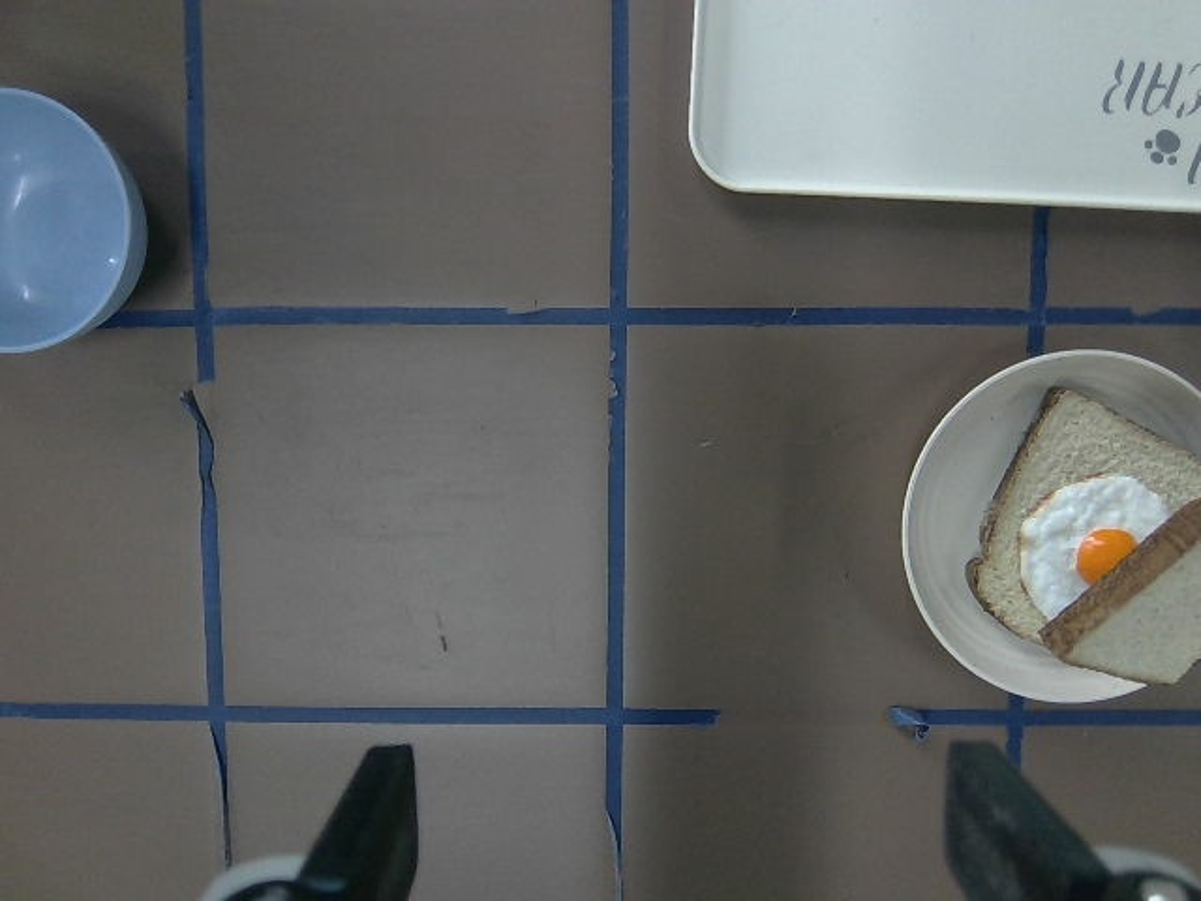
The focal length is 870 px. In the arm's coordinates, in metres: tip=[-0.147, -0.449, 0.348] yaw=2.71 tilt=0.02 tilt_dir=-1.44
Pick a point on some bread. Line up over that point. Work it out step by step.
Bread: pixel (1132, 627)
Spot straight below the gripper: (635, 499)
Gap right in the image ≈ 0.251 m
Gap up in the image ≈ -0.058 m
Image right, in the arm's axes = (cos(yaw), sin(yaw)) = (cos(2.71), sin(2.71)) = (-0.908, 0.418)
Image up, in the arm's axes = (-sin(yaw), cos(yaw)) = (-0.418, -0.908)
Move = gap right · image right + gap up · image up = 0.251 · (-0.908, 0.418) + (-0.058) · (-0.418, -0.908) = (-0.204, 0.158) m
Goal = tip + move = (-0.147, -0.449) + (-0.204, 0.158) = (-0.351, -0.291) m
Distance to move = √((-0.204)² + 0.158²) = 0.258 m
Lined up to begin with (within 0.02 m)? 0.258 ≥ 0.02, so no
